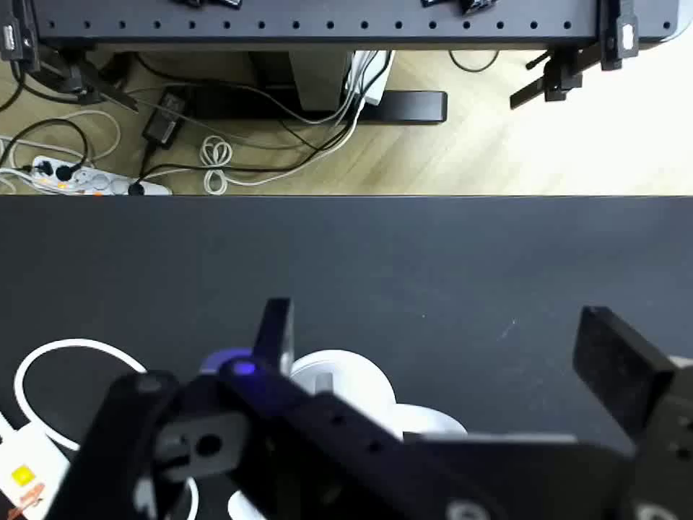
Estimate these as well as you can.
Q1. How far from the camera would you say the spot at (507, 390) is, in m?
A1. Approx. 0.587 meters

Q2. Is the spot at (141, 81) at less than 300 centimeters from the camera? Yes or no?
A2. Yes

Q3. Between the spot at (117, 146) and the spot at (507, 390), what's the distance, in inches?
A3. Approx. 49.6 inches

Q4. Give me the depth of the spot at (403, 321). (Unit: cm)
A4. Approx. 57.3 centimeters

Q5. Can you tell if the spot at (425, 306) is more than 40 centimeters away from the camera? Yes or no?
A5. Yes

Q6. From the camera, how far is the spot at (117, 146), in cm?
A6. Approx. 144.1 centimeters

